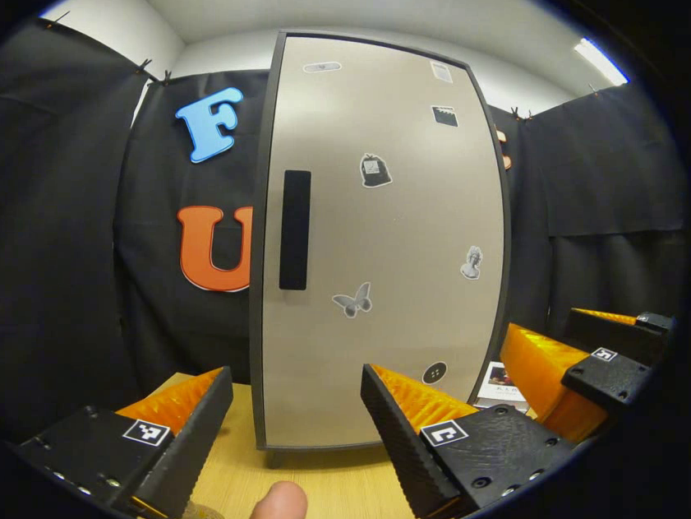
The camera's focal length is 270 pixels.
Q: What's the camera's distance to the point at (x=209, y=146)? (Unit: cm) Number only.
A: 80.3
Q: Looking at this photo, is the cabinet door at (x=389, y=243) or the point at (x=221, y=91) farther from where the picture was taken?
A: point at (x=221, y=91)
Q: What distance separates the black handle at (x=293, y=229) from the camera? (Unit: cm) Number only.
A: 31.2
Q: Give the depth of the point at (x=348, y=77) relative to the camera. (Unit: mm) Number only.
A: 332
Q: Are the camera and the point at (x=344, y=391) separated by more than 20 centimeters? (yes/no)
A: Yes.
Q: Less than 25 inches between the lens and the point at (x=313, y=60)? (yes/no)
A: Yes.
